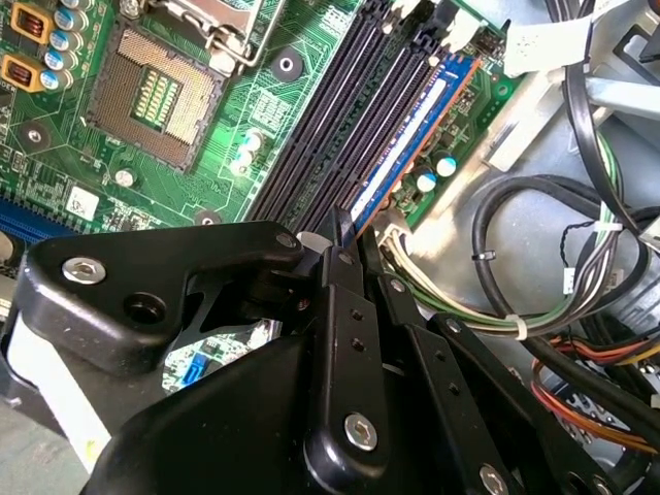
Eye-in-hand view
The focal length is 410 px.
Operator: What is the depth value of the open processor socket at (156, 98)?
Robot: Depth: 15.7cm.
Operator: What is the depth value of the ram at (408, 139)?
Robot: Depth: 14.5cm.
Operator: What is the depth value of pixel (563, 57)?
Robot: Depth: 12.5cm.
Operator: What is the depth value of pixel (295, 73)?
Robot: Depth: 15.3cm.
